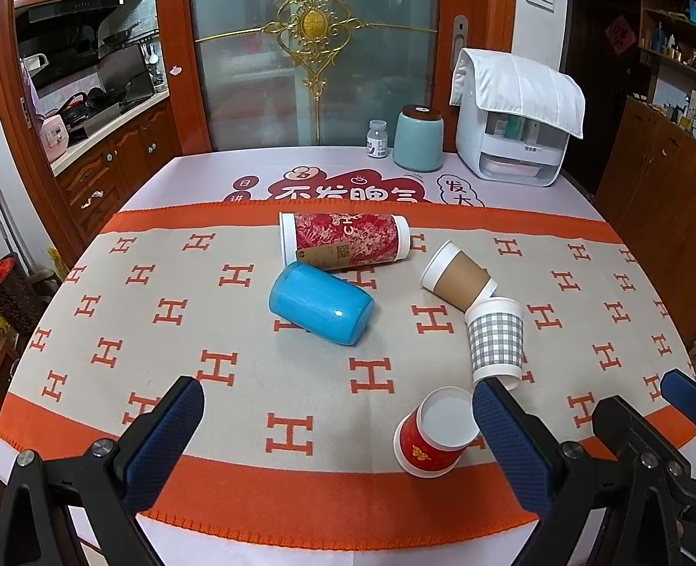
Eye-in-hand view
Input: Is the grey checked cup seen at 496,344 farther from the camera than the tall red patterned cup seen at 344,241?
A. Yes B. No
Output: B
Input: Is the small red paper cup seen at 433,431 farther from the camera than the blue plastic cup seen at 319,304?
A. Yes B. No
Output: B
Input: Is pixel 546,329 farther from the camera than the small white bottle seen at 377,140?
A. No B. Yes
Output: A
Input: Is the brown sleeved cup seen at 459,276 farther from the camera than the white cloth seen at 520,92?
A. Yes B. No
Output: B
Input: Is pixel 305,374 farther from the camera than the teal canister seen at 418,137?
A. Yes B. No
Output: B
